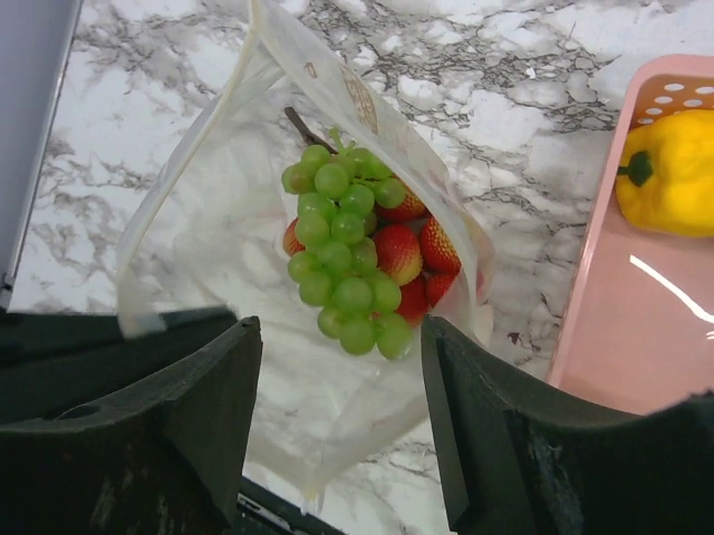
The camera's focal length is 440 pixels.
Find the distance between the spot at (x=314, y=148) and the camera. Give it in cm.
25.8 cm, roughly.
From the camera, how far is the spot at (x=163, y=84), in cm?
Estimated at 42.4 cm.
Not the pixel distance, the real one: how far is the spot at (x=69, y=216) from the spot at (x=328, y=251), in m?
It comes to 0.383 m.
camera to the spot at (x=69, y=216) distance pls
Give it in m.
I'd say 0.463 m.
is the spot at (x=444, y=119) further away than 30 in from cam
no
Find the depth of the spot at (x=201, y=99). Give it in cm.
41.1 cm or so.
